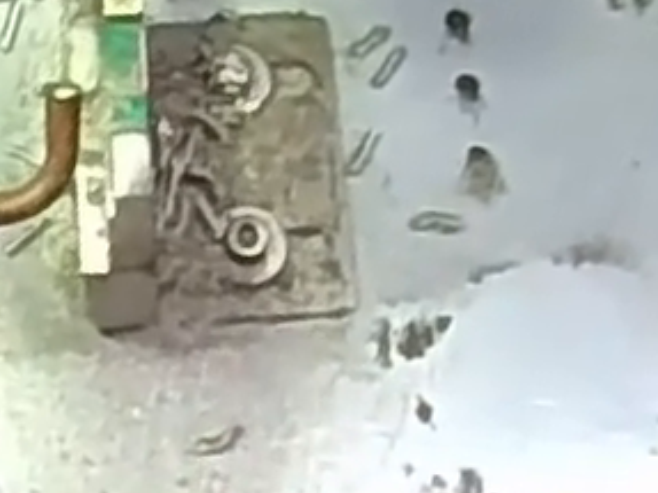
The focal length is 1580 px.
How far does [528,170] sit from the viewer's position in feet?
0.844

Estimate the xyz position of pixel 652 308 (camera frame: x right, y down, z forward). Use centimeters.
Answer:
(5.0, 0.9, 25.3)

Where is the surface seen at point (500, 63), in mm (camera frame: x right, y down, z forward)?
(28, -30, 262)

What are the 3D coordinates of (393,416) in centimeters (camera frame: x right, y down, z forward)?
(1.0, 2.6, 24.5)

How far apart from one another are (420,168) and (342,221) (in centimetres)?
1.6

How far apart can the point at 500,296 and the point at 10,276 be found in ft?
0.251

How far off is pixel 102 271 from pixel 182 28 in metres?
0.063

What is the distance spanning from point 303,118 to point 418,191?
0.022 m

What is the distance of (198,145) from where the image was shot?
0.249m

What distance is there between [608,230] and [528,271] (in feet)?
0.049

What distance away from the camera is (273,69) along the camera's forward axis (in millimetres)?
255

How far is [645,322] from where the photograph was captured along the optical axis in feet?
0.829

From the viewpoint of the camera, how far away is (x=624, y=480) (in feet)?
0.806

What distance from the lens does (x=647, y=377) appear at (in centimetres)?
25.0

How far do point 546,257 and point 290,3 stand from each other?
0.059 metres

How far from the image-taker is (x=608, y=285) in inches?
9.99

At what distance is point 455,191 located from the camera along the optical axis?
0.837 feet

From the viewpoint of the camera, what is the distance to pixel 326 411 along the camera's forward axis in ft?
0.800
